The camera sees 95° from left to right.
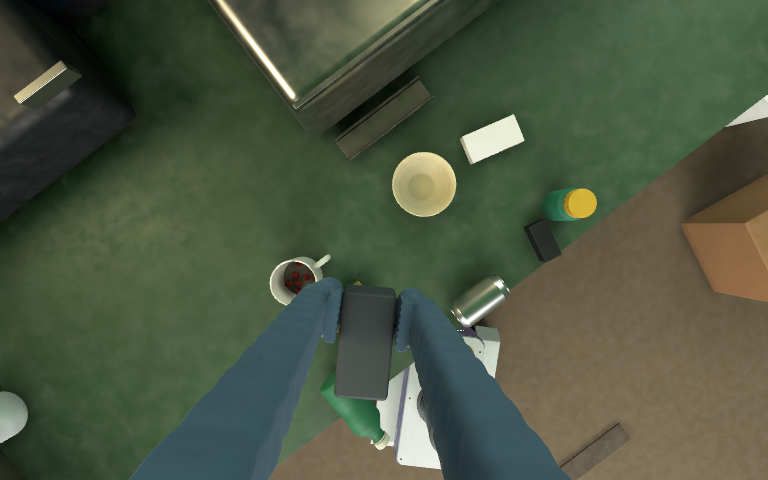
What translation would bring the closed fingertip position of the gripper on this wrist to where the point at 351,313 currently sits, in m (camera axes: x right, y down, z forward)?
(-0.013, -0.002, -0.013)

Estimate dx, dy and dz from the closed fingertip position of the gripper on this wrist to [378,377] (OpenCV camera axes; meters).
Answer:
(0.009, 0.051, -0.009)

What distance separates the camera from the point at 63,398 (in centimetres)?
75.3

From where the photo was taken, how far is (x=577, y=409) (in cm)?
170.0

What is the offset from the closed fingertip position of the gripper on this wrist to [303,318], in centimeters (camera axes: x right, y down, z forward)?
(-3.1, -1.8, -10.4)

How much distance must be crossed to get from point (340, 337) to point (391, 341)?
0.042 m

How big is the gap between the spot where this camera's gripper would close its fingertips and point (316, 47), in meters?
0.447

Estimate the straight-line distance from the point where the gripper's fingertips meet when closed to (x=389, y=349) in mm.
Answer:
35

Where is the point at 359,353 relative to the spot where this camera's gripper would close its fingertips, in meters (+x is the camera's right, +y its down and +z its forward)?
(-0.007, 0.031, -0.010)

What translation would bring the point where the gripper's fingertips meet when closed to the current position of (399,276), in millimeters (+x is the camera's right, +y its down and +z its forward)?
(47, 18, 469)

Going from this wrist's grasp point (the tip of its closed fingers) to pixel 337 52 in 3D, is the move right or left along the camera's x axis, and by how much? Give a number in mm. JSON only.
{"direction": "left", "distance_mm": 59}

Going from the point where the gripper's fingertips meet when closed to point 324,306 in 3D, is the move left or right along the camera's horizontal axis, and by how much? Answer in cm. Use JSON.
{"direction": "left", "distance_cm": 2.9}

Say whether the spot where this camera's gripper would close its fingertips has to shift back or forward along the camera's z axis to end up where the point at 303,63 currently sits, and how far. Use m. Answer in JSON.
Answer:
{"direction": "forward", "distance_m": 0.248}

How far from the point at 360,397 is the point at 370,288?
0.293 feet

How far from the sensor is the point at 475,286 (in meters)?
0.734

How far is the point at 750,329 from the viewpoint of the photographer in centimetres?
171.2

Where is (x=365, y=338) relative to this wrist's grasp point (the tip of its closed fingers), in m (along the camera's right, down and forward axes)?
(-0.002, 0.019, -0.011)

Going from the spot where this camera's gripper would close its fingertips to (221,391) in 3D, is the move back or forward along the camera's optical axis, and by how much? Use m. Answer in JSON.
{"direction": "back", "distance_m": 0.191}

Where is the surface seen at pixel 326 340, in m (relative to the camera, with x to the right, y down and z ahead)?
(-0.043, 0.075, 0.263)

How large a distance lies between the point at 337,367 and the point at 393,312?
0.065m
